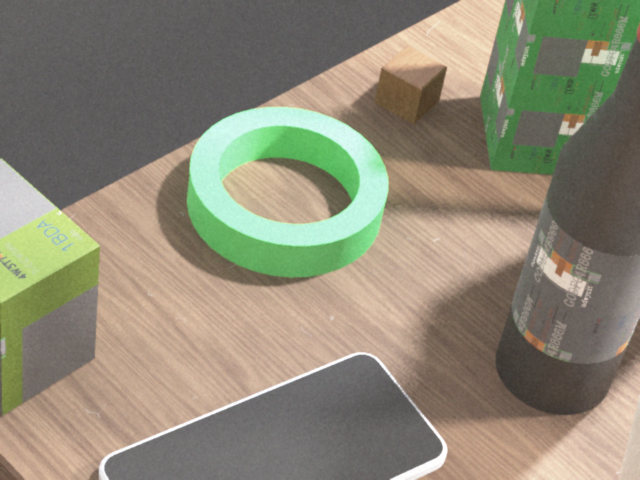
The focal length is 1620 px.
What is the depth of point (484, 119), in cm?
94.9
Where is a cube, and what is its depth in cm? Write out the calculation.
Location: (410, 84)
Edges: (394, 113), (425, 56)
Size in pixels = sqrt((425 - 394)^2 + (113 - 56)^2) = 65 px
Physical size: about 3.7 cm
Distance from the camera = focal length * physical size / size in pixels = 1620 * 3.7 / 65 = 92.2 cm
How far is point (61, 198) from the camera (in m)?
1.84
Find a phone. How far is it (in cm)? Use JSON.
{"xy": [297, 434], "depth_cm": 76.4}
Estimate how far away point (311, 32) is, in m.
2.11
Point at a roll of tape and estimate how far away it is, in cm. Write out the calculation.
Location: (282, 239)
Edges: (189, 181), (384, 203)
Size in pixels = sqrt((384 - 189)^2 + (203 - 181)^2) = 196 px
Physical size: about 10.3 cm
Distance from the camera = focal length * physical size / size in pixels = 1620 * 10.3 / 196 = 85.1 cm
